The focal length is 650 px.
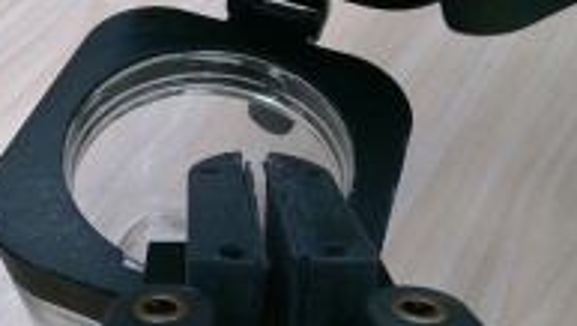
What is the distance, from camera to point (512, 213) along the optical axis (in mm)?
235

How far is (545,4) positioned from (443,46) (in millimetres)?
176

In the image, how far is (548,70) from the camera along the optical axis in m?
0.286

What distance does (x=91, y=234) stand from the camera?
10.1 centimetres

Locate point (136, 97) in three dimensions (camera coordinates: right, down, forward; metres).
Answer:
(-0.032, -0.014, 0.136)

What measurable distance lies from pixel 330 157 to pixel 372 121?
1.3 cm

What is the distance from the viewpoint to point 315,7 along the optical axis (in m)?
0.150

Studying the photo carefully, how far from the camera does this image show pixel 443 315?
0.074 meters

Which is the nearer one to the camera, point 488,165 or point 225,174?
point 225,174

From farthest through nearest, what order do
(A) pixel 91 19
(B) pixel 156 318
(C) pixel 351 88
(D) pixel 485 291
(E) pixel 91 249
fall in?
(A) pixel 91 19, (D) pixel 485 291, (C) pixel 351 88, (E) pixel 91 249, (B) pixel 156 318

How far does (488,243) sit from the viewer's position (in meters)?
0.225

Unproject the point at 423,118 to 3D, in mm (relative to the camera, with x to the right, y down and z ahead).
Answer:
(51, -17, 259)

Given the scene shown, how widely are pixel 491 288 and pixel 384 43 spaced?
117 mm

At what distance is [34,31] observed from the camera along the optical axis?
263 millimetres

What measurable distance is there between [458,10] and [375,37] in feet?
0.566

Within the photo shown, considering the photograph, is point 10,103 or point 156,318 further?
point 10,103

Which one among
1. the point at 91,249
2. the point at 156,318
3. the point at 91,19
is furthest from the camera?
the point at 91,19

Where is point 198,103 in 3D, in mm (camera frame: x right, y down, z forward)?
(-20, -13, 144)

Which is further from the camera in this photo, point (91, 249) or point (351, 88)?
point (351, 88)

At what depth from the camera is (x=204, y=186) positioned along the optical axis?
0.316 ft

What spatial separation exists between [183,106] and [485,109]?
0.159m

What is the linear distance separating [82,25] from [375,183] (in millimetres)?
190

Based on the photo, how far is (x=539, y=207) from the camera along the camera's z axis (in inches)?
9.38
